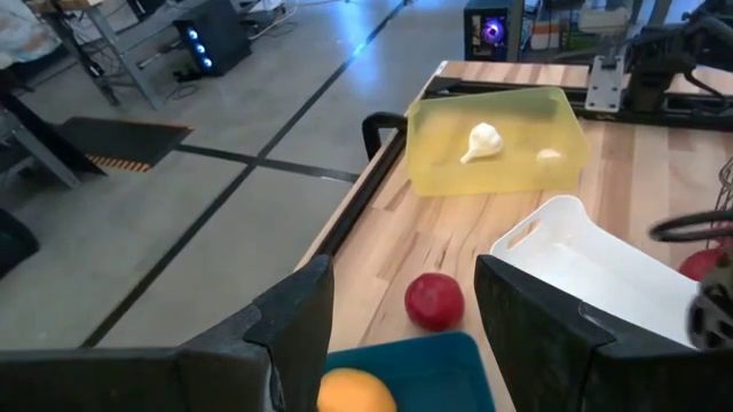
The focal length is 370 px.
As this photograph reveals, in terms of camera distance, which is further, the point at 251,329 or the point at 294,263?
the point at 294,263

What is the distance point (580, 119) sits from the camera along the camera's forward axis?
64.8cm

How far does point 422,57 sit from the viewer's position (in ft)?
9.555

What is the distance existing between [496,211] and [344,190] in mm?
1466

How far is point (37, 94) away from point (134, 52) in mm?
1404

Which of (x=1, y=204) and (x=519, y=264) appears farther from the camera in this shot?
(x=1, y=204)

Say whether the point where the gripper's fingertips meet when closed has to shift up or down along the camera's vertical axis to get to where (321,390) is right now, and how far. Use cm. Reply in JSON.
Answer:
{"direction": "down", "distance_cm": 15.8}

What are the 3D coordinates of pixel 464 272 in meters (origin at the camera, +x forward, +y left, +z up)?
(0.481, -0.122, -0.082)

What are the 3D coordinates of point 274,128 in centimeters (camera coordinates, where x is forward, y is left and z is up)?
(254.8, 65.8, 55.5)

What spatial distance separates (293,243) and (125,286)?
0.846 metres

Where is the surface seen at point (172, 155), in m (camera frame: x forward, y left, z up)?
(2.563, 1.373, 0.378)

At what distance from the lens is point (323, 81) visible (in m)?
2.938

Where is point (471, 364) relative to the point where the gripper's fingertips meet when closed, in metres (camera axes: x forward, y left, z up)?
(0.259, -0.091, -0.136)

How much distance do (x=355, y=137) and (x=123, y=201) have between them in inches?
58.68

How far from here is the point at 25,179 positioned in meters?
2.698

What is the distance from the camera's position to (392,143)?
0.683 metres

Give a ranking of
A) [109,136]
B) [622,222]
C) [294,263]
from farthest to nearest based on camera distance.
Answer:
[109,136] → [294,263] → [622,222]

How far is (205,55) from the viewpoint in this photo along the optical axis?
328.1 cm

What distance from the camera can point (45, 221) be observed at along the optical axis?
2.289m

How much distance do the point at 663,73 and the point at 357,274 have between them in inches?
21.38

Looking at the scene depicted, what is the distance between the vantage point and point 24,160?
7.813ft

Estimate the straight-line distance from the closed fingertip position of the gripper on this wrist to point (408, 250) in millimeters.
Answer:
418

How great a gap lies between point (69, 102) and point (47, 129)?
162.5 centimetres

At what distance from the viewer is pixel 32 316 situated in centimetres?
176.1

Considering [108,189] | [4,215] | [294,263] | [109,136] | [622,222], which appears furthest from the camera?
[109,136]

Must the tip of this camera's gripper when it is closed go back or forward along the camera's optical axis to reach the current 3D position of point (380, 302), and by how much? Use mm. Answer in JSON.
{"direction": "forward", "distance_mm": 365}

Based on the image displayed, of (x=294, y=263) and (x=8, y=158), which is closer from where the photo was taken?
(x=294, y=263)
